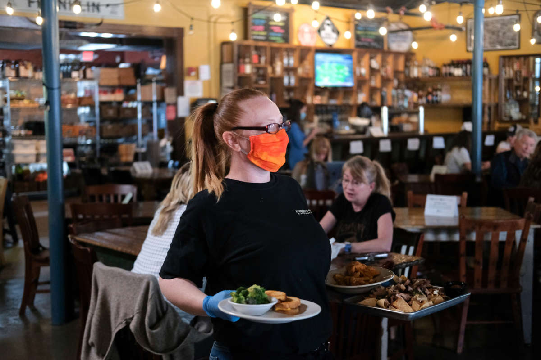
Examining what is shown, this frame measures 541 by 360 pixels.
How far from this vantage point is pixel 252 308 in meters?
1.47

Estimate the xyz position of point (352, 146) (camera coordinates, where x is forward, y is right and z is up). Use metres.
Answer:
(9.02, 1.18, 0.48)

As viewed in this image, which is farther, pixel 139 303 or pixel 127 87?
pixel 127 87

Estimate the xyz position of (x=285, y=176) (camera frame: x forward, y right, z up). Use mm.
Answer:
(1922, 46, 12)

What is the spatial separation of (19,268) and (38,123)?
3.58 meters

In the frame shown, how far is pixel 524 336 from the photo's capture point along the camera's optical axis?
13.7 feet

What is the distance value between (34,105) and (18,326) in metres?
5.39

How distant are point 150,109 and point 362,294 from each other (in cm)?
871

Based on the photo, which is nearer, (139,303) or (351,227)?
(139,303)

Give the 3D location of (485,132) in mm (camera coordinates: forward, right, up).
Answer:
(10453, 3563, 796)

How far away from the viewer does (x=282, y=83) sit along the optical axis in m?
10.6

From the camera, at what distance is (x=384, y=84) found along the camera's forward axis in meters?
12.4

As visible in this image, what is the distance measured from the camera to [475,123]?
24.2 ft

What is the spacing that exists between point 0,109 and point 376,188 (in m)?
7.12

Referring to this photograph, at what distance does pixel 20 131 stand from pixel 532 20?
832cm

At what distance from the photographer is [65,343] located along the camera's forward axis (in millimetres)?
4320

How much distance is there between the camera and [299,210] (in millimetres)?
1787

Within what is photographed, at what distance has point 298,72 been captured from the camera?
10883mm

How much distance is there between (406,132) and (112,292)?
955 centimetres

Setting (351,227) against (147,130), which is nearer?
(351,227)

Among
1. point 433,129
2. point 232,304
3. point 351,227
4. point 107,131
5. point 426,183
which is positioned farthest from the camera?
point 433,129

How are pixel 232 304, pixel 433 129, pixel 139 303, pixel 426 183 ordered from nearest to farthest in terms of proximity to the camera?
pixel 232 304 → pixel 139 303 → pixel 426 183 → pixel 433 129

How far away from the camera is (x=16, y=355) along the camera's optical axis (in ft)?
13.5
